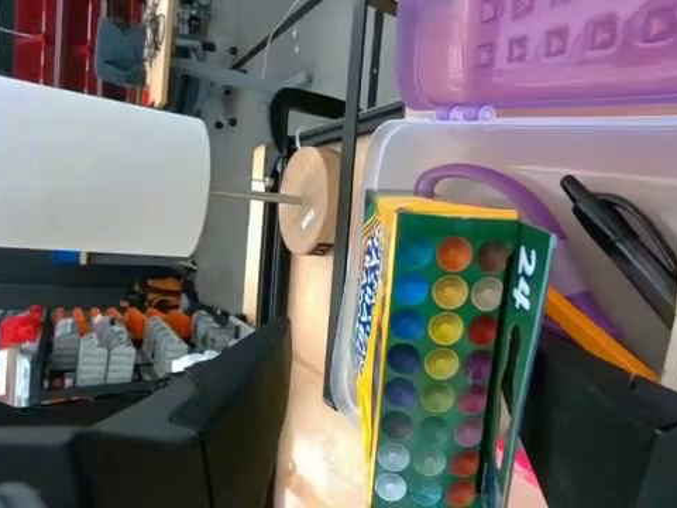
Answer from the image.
- If the orange pencil seen at (600, 339) were pushed directly toward the centre of the photo, which way would it move in the image, left or right?
- Left
- Is the black pen seen at (621, 232)'s pixel x-coordinate greater than half the image width?
- Yes
- If the image gets a direction arrow showing which way the gripper must move to reach the orange pencil seen at (600, 339), does it point left or right?
- Right
- When laying out callouts, which side of the purple-handled scissors seen at (494, 191), right or left, is nearer the gripper?
- Left
- Suppose the image is cut in two down the middle and only the right piece is saved. Is the purple-handled scissors seen at (494, 191) in the saved piece?
- Yes
